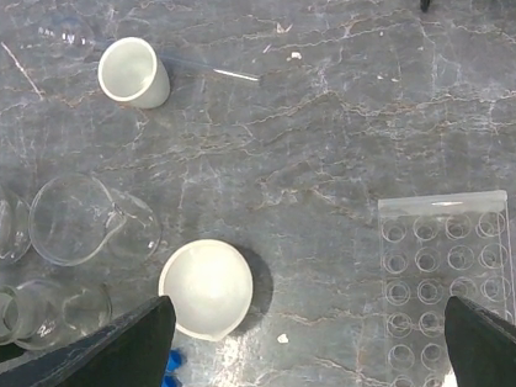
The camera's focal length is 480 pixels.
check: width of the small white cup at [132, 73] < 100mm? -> Yes
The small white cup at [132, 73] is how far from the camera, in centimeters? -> 34.5cm from the camera.
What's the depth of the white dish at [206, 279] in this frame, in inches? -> 12.8in from the camera.
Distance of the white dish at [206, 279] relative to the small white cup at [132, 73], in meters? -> Estimated: 0.159m.
